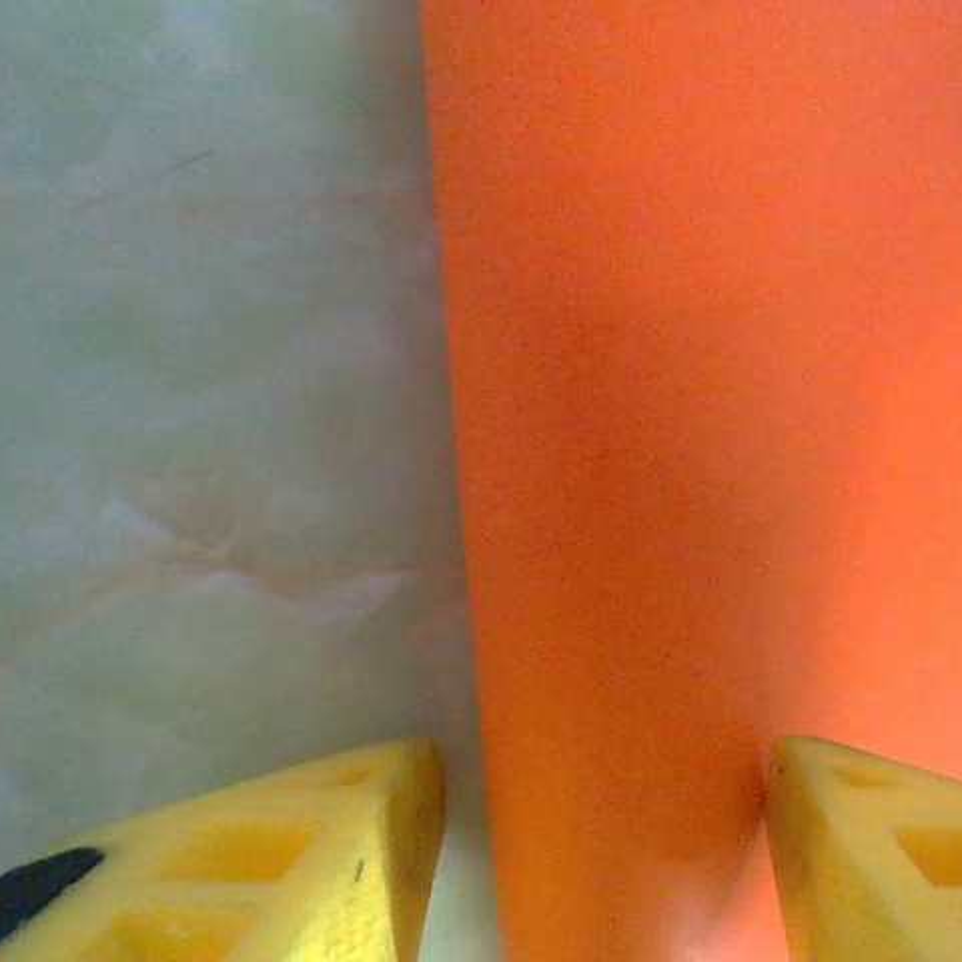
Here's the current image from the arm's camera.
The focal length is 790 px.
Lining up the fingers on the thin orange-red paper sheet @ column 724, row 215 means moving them 0.6 inches to the right and 2.1 inches up.
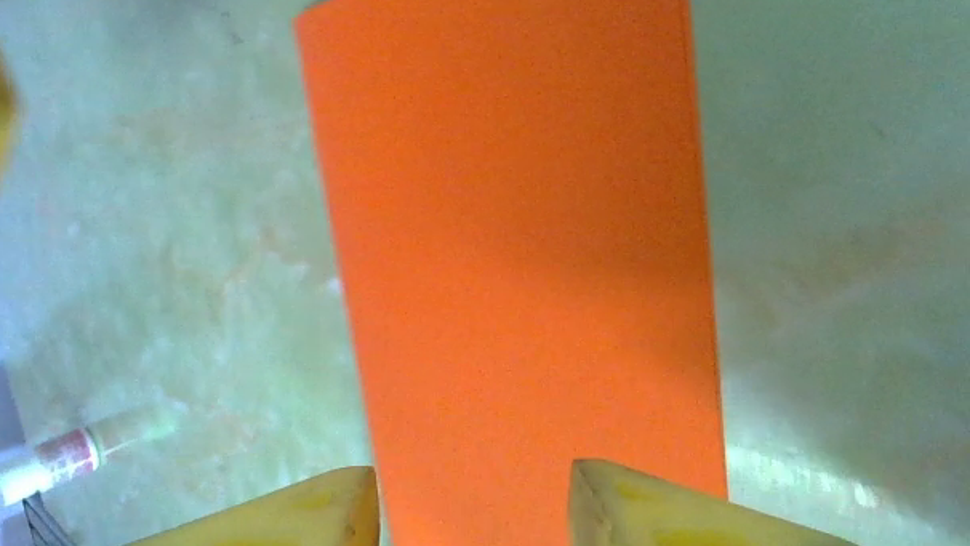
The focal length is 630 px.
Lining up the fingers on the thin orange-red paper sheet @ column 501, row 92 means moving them 0.2 inches to the right and 1.9 inches up.
